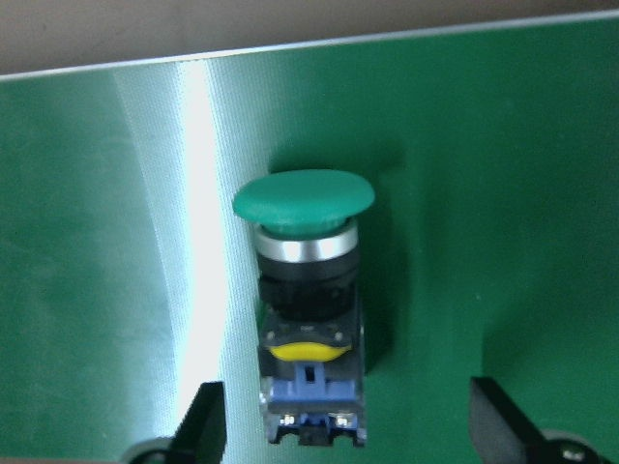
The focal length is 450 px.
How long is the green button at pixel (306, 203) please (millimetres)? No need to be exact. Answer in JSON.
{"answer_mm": 38}
